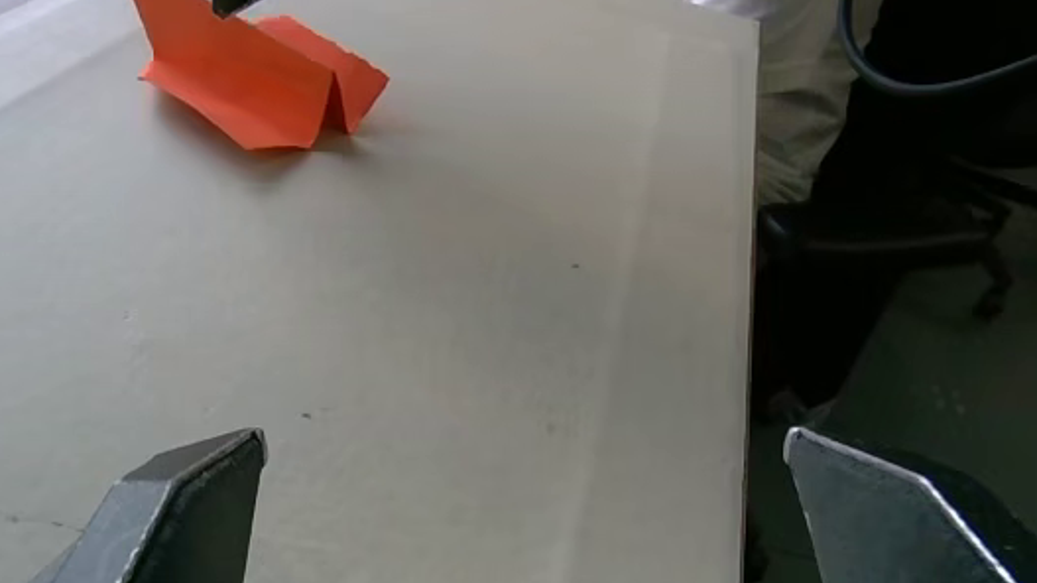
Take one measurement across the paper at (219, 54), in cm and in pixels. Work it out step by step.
Actual size ≈ 11.3 cm
Edges: (136, 6), (352, 131)
Size in pixels = sqrt((352 - 136)^2 + (131 - 6)^2) = 250 px
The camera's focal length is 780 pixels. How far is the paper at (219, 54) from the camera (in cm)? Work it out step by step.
Depth = focal length * actual size / size in pixels = 780 * 11.3 / 250 = 35.3 cm
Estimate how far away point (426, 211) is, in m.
0.332
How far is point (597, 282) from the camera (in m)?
0.319
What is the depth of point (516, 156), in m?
0.380
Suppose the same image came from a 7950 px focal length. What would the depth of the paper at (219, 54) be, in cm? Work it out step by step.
Depth = focal length * actual size / size in pixels = 7950 * 11.3 / 250 = 359.3 cm
